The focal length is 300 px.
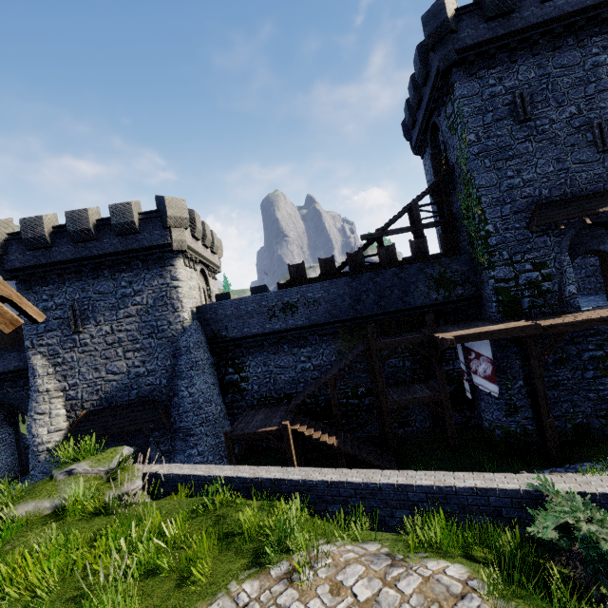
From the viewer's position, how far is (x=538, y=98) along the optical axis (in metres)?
15.6

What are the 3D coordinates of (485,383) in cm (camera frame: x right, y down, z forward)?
(830, 362, 1387)

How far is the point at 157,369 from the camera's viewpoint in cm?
1856

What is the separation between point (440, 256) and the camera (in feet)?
63.6

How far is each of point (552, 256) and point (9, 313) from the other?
2025 centimetres

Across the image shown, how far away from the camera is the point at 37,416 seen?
1770 centimetres

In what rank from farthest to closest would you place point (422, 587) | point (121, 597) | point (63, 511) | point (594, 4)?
point (594, 4) > point (63, 511) > point (121, 597) > point (422, 587)

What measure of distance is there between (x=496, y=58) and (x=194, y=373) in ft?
78.7

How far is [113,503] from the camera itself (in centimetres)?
795

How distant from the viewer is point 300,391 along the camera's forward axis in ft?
65.5

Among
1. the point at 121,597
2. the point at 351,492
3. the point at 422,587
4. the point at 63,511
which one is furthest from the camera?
the point at 63,511

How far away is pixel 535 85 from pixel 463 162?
4.65 m

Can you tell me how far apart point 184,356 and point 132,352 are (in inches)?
128

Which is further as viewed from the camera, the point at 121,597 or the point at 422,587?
the point at 121,597

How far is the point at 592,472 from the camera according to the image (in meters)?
9.34

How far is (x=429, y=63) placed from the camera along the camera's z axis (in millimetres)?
18109

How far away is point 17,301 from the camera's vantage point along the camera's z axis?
173 inches

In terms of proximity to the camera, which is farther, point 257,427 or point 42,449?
point 42,449

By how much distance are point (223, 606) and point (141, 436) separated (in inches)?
671

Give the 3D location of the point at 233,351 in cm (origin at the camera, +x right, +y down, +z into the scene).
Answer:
(-475, 322, 2041)

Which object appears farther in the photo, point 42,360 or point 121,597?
point 42,360

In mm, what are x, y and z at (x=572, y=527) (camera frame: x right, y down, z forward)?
(3676, 3064, 4164)

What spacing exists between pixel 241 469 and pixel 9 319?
6.68 metres
